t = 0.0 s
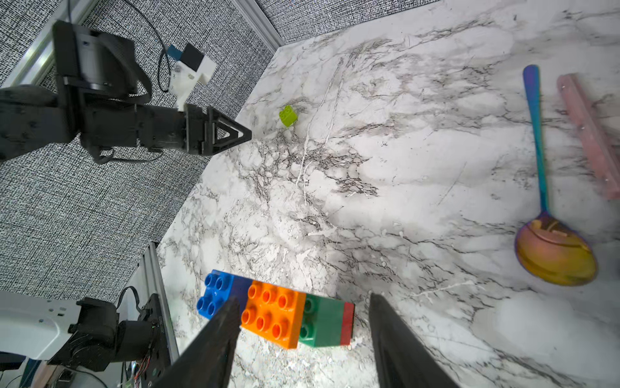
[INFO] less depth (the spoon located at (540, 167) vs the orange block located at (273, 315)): orange block
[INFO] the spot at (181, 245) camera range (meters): 0.571
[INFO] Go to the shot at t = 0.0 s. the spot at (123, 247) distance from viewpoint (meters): 0.668
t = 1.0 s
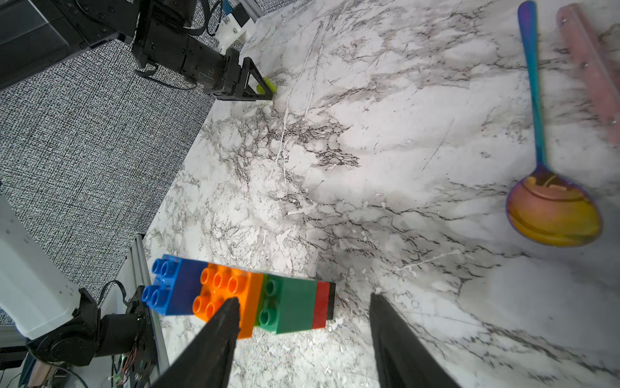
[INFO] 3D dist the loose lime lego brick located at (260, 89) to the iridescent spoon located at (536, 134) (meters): 0.385
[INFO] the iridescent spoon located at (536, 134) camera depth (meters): 0.162
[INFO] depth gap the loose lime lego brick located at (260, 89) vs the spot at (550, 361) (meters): 0.289
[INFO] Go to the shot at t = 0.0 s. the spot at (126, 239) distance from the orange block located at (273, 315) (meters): 0.738
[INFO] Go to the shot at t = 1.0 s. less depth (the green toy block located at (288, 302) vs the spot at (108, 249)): green toy block located at (288, 302)
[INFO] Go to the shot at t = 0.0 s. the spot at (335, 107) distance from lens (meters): 0.412
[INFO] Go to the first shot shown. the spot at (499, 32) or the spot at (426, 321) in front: spot at (426, 321)
